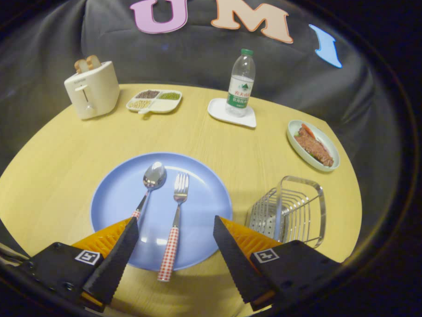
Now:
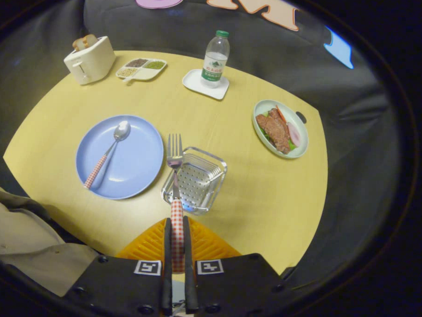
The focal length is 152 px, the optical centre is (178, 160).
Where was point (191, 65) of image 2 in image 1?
[207, 96]
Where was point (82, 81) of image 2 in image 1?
[85, 114]
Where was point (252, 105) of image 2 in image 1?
[284, 128]
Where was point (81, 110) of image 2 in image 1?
[88, 149]
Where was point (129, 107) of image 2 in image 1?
[153, 144]
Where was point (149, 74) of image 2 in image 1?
[168, 106]
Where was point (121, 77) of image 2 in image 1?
[134, 110]
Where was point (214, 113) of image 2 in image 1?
[255, 142]
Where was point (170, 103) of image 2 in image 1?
[204, 136]
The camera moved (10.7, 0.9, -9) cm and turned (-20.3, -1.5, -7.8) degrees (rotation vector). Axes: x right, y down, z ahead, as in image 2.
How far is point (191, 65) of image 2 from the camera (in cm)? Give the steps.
Same point in image 1: (207, 96)
Lens distortion: too large to triangulate
Depth ≈ 45.6 cm
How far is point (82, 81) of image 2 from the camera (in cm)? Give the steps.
Same point in image 1: (85, 114)
Lens distortion: too large to triangulate
Depth ≈ 40.2 cm
